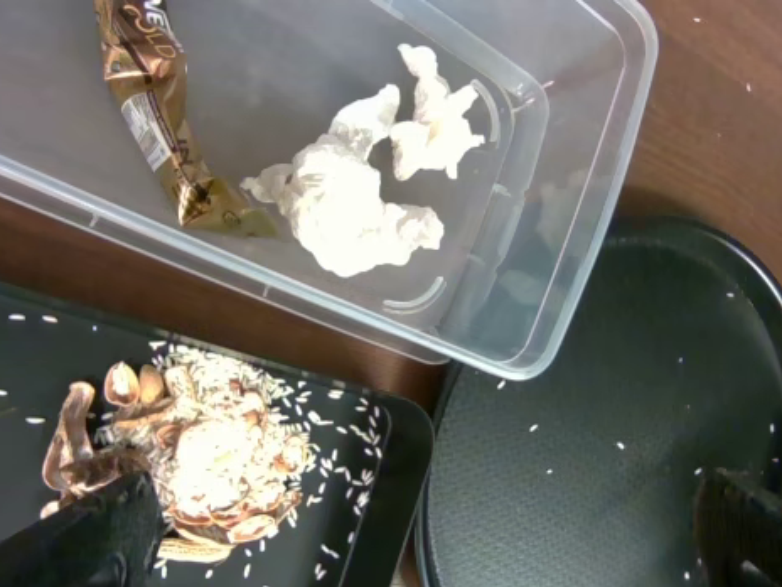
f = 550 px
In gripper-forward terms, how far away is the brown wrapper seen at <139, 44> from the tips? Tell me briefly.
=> That'd be 18.8 cm.
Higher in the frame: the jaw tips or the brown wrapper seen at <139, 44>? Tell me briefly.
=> The brown wrapper seen at <139, 44> is higher in the frame.
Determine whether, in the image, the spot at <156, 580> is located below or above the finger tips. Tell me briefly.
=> In the image, the spot at <156, 580> is below the finger tips.
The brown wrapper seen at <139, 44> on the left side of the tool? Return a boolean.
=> True
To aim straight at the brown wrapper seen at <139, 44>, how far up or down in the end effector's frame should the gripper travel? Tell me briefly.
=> Target offset 7.0 cm up.
